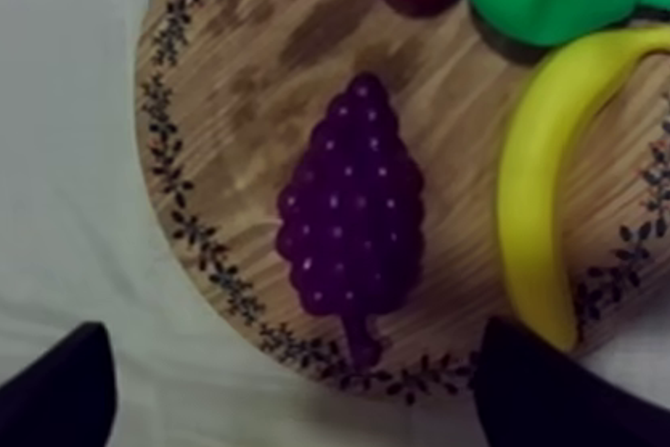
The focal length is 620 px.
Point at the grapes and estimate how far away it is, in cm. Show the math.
Location: (352, 222)
Edge pixels: (349, 84), (349, 357)
Span in pixels = 357 − 84 = 273 px
Physical span ≈ 13.6 cm
Distance = focal length × physical span / span in pixels = 620 × 13.6 / 273 = 30.9 cm
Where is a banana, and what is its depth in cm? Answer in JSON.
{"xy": [543, 182], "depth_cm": 25.4}
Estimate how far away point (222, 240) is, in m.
0.366
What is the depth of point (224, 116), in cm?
35.9
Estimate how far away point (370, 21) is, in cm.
31.7
